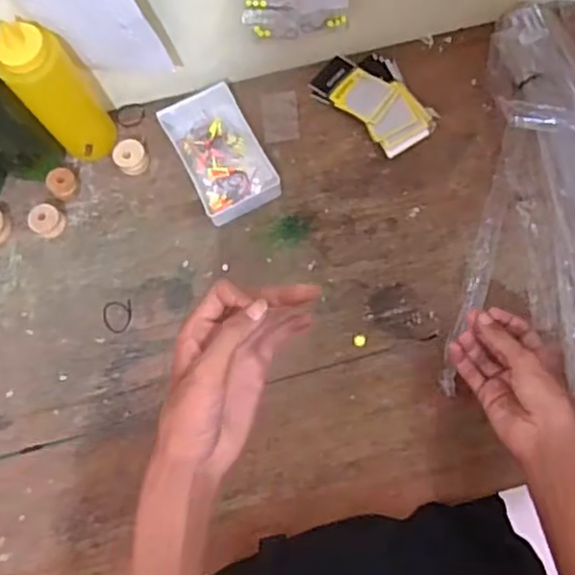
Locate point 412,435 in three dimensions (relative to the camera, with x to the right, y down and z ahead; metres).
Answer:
(0.121, 0.140, 0.642)

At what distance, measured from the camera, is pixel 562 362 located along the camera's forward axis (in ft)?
2.088

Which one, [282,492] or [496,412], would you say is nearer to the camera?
[496,412]

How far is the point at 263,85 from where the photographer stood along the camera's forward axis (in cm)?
73.9

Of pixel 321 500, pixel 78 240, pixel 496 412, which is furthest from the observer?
pixel 78 240

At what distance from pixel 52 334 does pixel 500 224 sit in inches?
18.68

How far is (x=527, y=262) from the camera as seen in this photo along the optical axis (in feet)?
2.201

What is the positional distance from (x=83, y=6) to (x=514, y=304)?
0.490 metres

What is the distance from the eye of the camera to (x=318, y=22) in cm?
63.4

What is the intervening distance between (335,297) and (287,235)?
0.084 m

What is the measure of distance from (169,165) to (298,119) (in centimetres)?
15.1

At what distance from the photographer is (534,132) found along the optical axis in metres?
0.682

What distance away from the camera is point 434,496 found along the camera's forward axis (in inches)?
25.00

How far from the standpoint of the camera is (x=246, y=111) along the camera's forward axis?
73.1 centimetres

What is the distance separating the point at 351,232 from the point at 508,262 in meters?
0.166

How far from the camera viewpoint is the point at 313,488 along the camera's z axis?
650 mm

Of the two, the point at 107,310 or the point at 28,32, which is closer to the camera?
the point at 28,32

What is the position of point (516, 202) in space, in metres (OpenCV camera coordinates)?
(0.245, -0.092, 0.686)

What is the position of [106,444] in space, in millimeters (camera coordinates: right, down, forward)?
(-176, 152, 679)

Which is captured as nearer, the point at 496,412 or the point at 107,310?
the point at 496,412

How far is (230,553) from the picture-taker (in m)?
0.641

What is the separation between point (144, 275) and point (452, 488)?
1.222 ft

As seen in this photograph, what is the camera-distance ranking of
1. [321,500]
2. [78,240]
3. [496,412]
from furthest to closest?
[78,240] > [321,500] > [496,412]
